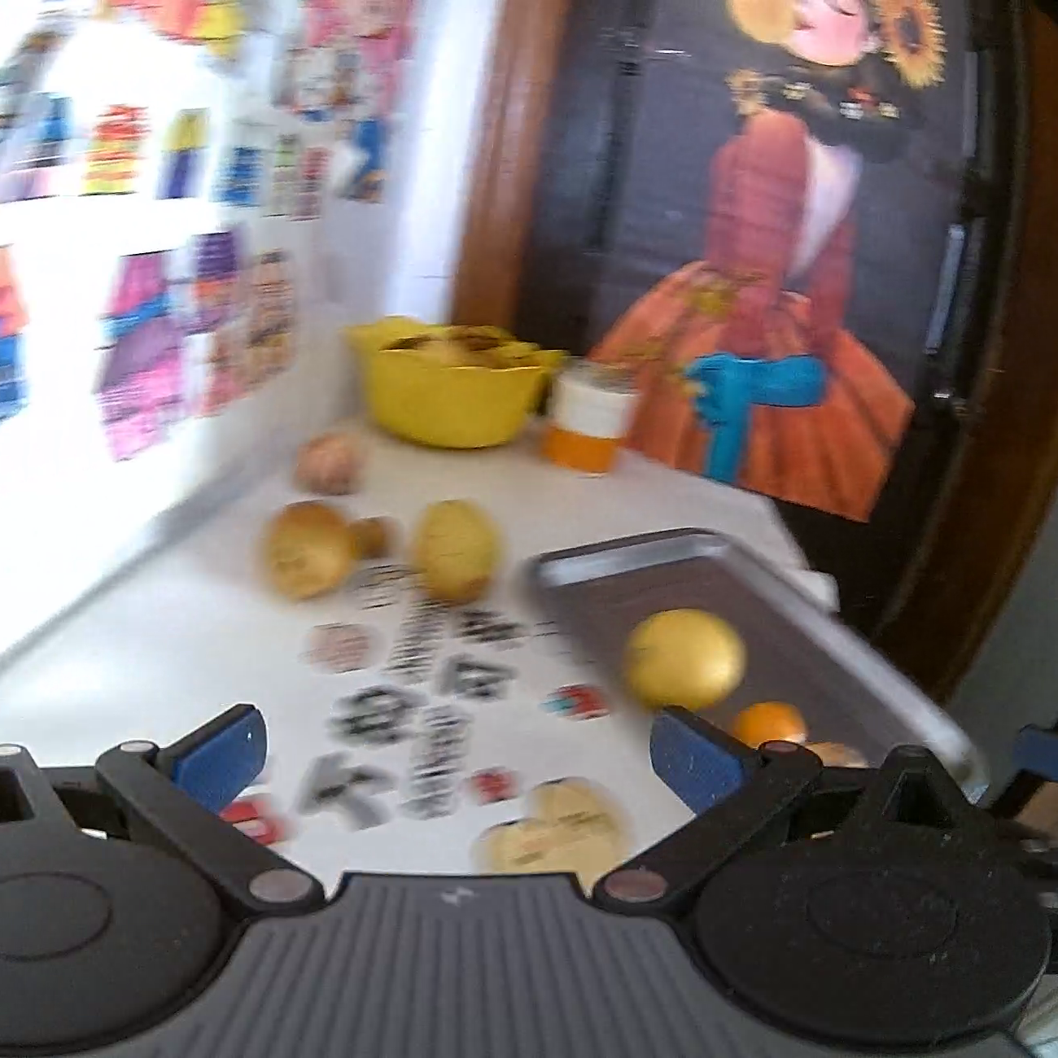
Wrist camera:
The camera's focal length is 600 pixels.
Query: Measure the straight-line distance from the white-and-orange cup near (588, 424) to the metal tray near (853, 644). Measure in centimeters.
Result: 31.5 centimeters.
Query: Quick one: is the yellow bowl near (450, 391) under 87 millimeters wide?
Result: No.
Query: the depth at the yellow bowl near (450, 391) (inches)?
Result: 20.1 inches.
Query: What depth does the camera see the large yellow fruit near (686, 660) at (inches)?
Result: 10.9 inches.
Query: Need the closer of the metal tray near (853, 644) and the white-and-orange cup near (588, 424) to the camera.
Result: The metal tray.
